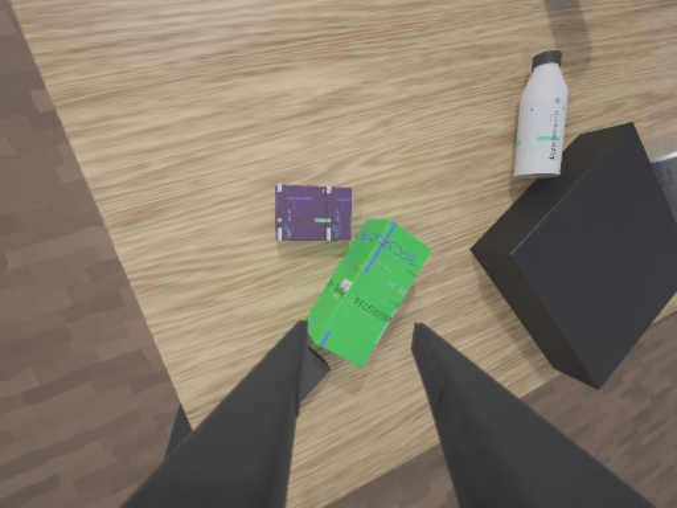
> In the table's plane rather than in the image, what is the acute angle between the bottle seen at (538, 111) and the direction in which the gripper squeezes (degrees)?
Approximately 90 deg.
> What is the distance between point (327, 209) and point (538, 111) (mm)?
Approximately 278 millimeters.
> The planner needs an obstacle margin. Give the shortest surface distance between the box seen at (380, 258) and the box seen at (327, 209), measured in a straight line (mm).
Approximately 9 millimeters.
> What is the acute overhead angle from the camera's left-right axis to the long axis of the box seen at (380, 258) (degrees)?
Approximately 57 deg.
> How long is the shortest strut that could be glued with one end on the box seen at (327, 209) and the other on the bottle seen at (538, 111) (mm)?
Approximately 221 millimeters.
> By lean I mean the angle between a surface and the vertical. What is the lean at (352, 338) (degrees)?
Approximately 90 deg.
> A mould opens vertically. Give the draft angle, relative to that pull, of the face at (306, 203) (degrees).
Approximately 90 deg.
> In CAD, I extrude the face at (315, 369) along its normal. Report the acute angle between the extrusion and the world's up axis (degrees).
Approximately 1 deg.
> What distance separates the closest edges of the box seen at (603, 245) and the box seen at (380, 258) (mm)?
Approximately 96 millimeters.
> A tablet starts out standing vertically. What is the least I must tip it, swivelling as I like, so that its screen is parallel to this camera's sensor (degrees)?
Approximately 71 deg.
